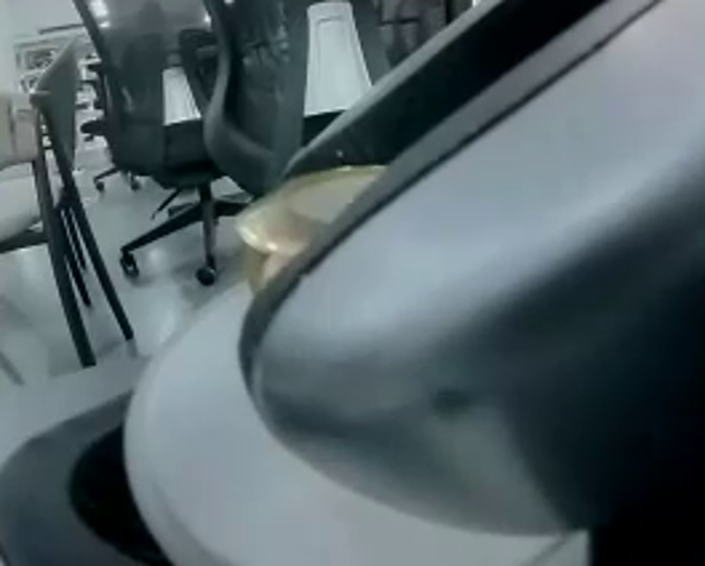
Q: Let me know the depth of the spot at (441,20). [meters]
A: About 0.486 meters.
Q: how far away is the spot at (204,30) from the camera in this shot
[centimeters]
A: Approximately 92.2 centimeters.
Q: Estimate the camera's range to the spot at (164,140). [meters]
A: 1.034 meters from the camera.
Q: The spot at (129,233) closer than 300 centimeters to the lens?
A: Yes.
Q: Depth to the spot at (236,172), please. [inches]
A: Looks like 23.6 inches.
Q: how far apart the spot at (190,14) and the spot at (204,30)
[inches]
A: The distance is about 2.6 inches.
